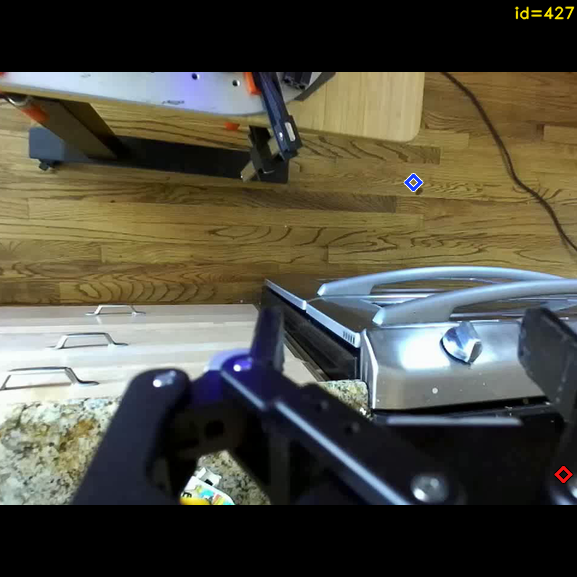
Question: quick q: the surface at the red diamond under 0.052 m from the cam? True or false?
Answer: false

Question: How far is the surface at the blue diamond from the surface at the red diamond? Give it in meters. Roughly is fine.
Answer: 1.6

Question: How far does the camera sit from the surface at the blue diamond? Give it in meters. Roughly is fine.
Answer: 1.6

